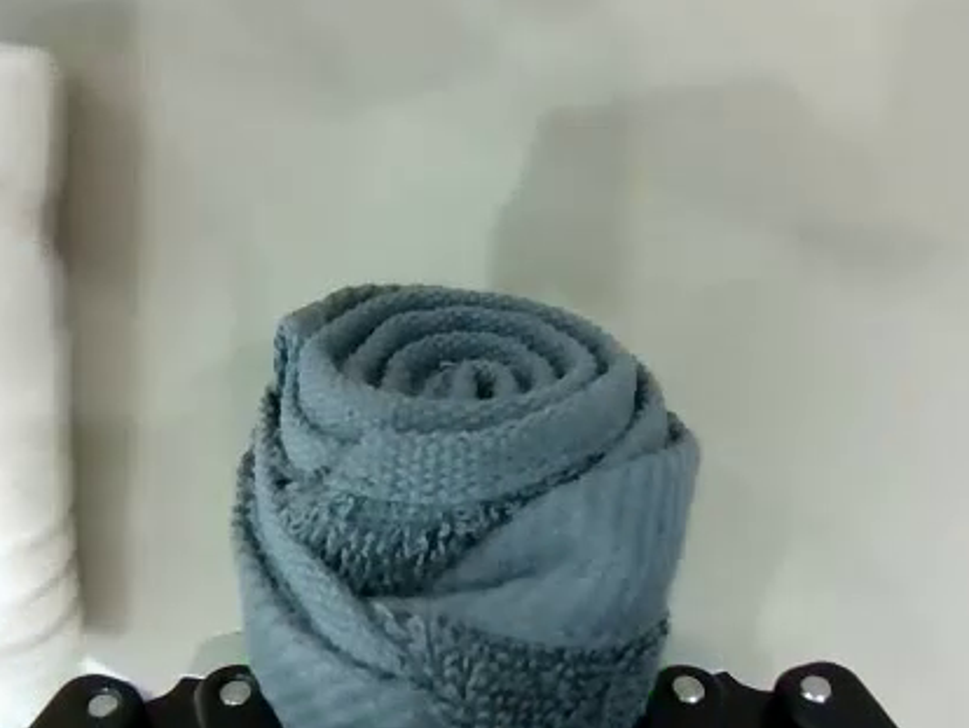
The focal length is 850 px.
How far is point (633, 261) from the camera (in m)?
0.190
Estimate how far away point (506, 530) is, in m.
0.093
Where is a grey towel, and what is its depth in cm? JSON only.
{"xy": [469, 476], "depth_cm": 9.3}
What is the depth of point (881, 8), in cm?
15.5
